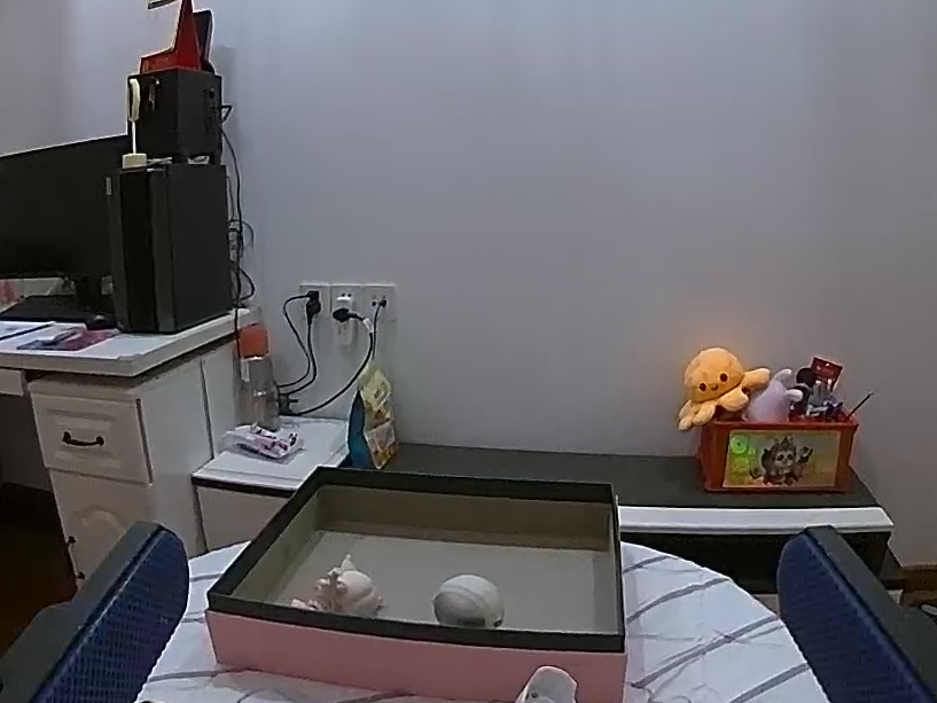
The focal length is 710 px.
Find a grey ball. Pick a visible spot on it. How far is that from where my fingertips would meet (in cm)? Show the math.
Where the fingertips would meet: at (483, 526), depth ≈ 12.9 cm
Grey ball: at (468, 600), depth ≈ 42.1 cm
Ahead = object depth - fingertip depth = 42.1 - 12.9 = 29.2 cm
Right of the fingertips ≈ -0.7 cm
Down from the fingertips ≈ 13.1 cm
Distance = sqrt(ahead^2 + right^2 + down^2) = sqrt(29.2^2 + (-0.7)^2 + 13.1^2) = 32.0 cm
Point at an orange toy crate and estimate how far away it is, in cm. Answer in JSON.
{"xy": [781, 451], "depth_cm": 135.6}
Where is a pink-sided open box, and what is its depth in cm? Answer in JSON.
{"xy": [412, 656], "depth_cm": 40.8}
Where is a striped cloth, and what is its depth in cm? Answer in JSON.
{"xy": [720, 694], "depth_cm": 39.5}
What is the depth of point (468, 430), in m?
1.69
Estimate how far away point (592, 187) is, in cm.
153.1
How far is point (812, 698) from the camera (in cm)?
37.7
